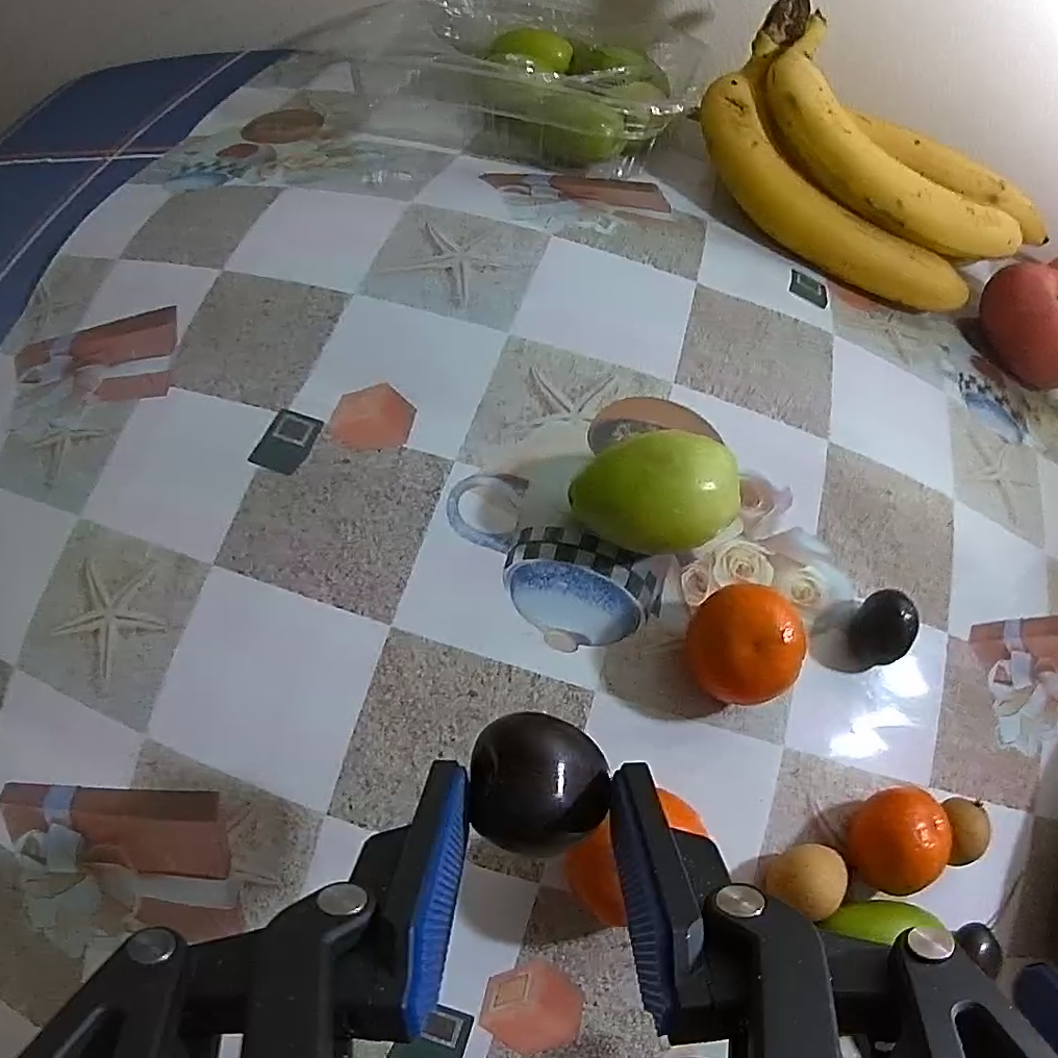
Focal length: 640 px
To be horizontally centred in the photo, the orange at 742,650 would need to move left.
In this photo, the way the orange at 742,650 must go, left or right, to reach the dark cherry at 540,790 is left.
In distance from the camera, the orange at 742,650 compared with the dark cherry at 540,790 is farther.
In this shot, the vertical image direction of the green apple at 662,490 with respect to the dark cherry at 540,790 is up.
Shifting the green apple at 662,490 onto where the orange at 742,650 is means going, along the camera's axes, 2cm to the right, 5cm down and 1cm back.
